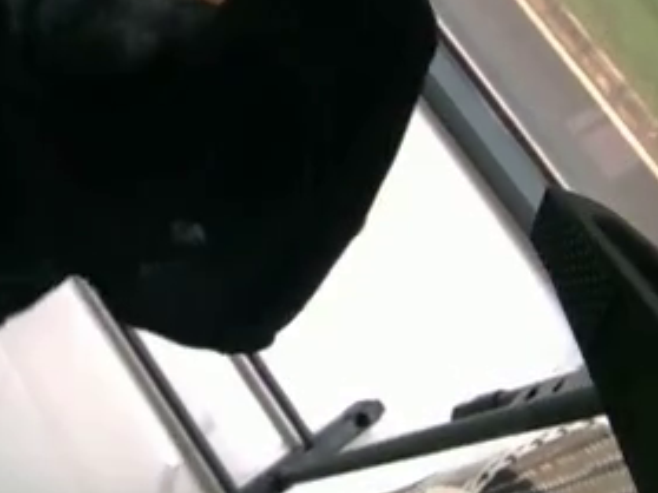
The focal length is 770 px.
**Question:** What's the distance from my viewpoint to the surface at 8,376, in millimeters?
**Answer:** 1006

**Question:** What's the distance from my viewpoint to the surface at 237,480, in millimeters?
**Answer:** 1105

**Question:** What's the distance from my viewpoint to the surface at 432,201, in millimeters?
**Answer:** 1384

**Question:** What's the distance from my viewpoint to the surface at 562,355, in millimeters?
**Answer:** 1415

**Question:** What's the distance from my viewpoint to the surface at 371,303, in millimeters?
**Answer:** 1279

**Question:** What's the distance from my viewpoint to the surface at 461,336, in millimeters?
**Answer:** 1346

